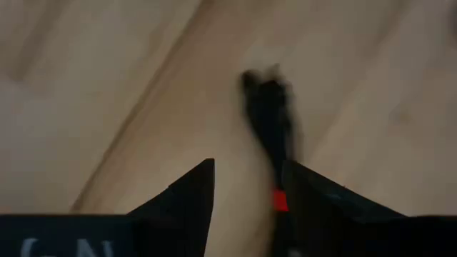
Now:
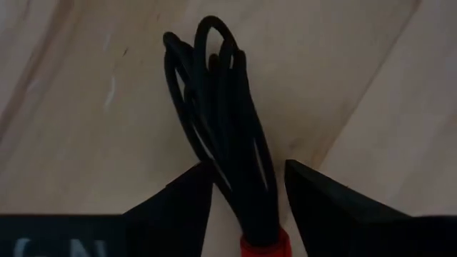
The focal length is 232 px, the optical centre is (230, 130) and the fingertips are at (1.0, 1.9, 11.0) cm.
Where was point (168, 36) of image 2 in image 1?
[245, 75]
